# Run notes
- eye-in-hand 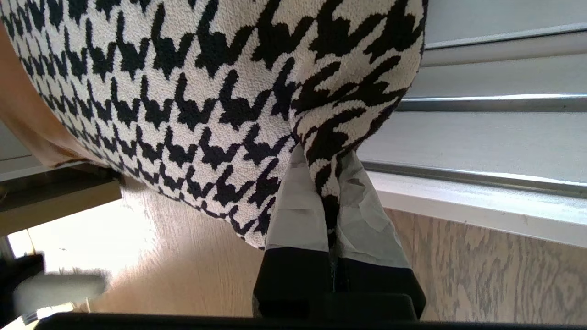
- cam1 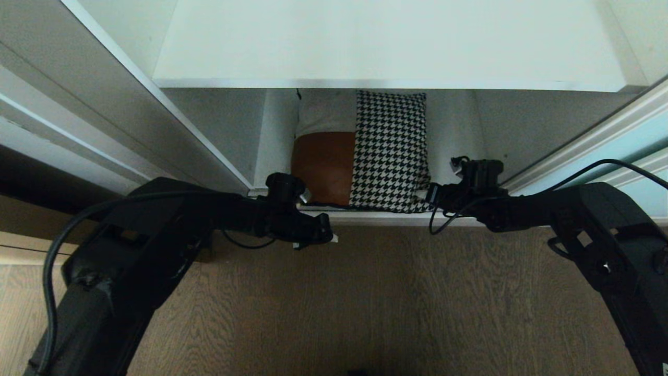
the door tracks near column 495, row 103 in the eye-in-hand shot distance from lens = 21.0 centimeters
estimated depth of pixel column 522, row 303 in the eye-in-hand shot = 23.7 centimeters
